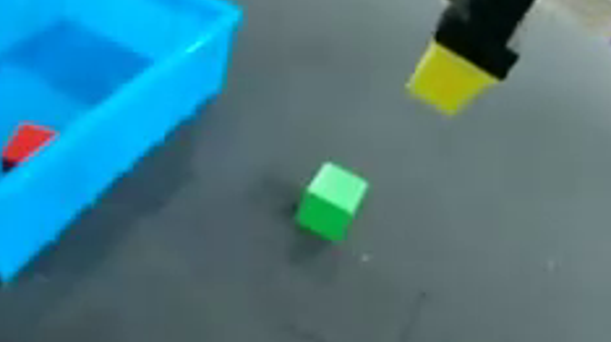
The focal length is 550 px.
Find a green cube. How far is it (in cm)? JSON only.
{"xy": [330, 202], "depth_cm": 31.3}
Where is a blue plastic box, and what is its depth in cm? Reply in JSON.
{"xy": [77, 40], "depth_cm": 42.2}
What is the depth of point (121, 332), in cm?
26.3
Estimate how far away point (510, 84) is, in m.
0.51
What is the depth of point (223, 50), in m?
0.38
